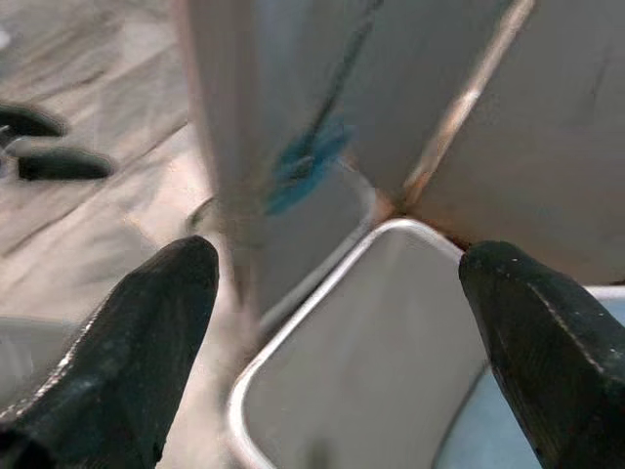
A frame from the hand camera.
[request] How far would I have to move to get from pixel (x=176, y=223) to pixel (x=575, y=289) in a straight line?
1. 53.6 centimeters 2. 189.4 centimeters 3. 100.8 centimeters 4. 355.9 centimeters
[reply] 3.
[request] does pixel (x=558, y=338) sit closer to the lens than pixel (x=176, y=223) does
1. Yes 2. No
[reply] 1.
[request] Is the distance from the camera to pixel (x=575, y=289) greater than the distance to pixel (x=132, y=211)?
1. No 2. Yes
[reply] 1.
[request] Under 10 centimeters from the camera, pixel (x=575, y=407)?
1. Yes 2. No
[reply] 1.
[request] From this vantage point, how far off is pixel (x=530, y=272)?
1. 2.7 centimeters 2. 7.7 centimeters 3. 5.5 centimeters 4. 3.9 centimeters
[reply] 2.
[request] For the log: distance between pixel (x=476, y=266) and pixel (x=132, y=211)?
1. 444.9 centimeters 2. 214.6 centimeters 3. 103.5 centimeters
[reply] 3.
